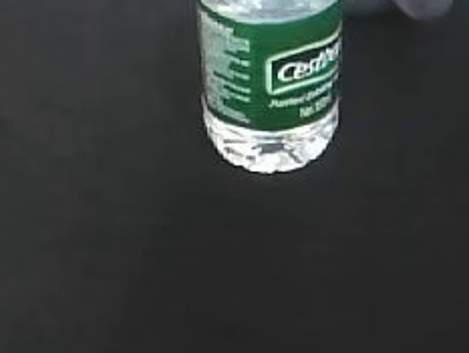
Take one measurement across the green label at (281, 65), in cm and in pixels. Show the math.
Real span ≈ 5.3 cm
Edges: (204, 67), (339, 65)
Apparent span = √((339 - 204)² + (67 - 65)²) = 135 px
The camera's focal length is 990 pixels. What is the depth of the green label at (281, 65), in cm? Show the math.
Distance = focal length × real span / apparent span = 990 × 5.3 / 135 = 38.9 cm
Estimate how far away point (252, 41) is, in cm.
36.3
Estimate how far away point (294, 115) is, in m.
0.393
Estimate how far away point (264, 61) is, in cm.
36.9
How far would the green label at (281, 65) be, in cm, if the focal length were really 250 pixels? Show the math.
Distance = focal length × real span / apparent span = 250 × 5.3 / 135 = 9.8 cm
